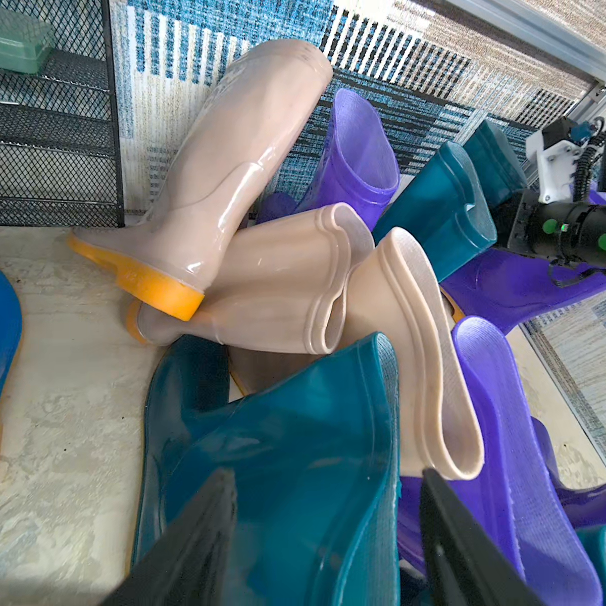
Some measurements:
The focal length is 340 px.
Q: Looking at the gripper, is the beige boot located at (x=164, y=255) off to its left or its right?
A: Easy: left.
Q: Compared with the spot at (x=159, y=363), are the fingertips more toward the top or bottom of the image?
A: The fingertips are closer to the bottom edge than the spot at (x=159, y=363).
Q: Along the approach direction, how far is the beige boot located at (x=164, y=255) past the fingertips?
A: Approximately 22.1 cm.
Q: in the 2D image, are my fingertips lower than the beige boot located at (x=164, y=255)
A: Yes.
